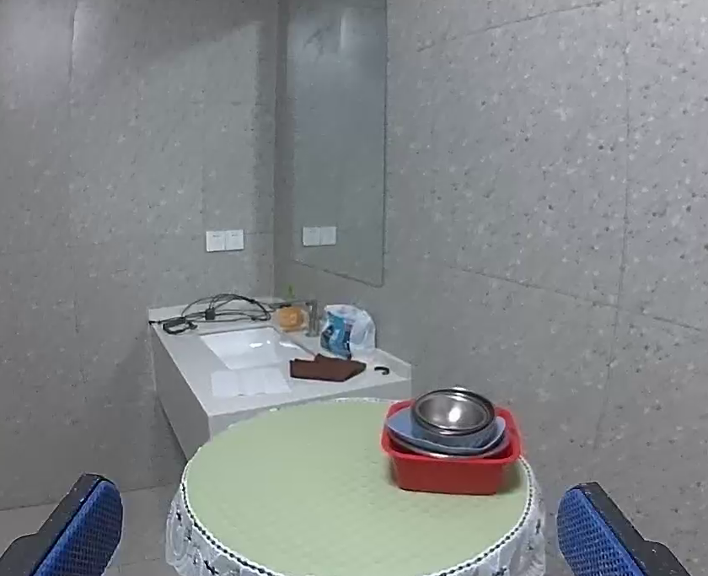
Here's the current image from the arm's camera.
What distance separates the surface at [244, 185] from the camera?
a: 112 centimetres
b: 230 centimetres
b
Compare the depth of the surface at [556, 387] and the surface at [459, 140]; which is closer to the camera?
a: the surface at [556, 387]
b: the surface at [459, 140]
a
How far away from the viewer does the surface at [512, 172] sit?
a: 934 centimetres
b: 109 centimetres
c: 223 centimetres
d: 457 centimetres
b
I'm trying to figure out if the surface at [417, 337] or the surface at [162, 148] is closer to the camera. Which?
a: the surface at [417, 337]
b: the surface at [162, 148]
a
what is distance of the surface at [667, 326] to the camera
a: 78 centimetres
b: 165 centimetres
a
